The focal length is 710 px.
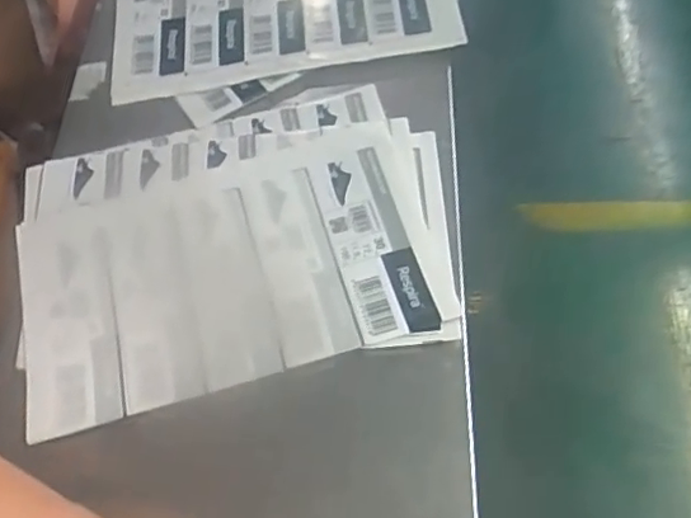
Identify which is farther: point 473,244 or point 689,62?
point 689,62

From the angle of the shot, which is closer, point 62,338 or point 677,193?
point 62,338

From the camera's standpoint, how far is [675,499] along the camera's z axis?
354 millimetres

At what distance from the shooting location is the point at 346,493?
0.349 meters

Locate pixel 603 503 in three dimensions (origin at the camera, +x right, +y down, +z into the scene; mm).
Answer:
(129, 122, 361)

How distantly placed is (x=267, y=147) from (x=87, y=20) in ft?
1.156

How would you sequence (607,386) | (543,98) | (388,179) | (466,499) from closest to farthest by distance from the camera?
(466,499), (607,386), (388,179), (543,98)

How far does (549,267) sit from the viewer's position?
427 millimetres

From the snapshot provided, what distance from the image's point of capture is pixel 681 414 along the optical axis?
0.376 m

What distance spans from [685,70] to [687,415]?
0.808 feet

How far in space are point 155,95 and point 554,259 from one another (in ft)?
0.934

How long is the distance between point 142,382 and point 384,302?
0.447 ft

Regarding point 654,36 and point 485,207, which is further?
point 654,36

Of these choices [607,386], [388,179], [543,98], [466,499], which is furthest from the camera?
[543,98]

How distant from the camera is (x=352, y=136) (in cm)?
44.8

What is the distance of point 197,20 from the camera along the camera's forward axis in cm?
51.4

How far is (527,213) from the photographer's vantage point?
1.452 feet

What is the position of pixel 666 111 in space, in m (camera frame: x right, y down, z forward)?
(0.214, -0.099, 0.483)

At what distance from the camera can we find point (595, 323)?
16.04 inches

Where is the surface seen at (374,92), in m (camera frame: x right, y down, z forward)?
(0.019, -0.109, 0.466)

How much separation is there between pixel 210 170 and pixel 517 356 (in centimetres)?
21.6

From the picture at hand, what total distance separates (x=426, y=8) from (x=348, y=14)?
0.055m

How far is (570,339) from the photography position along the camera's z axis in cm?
40.5
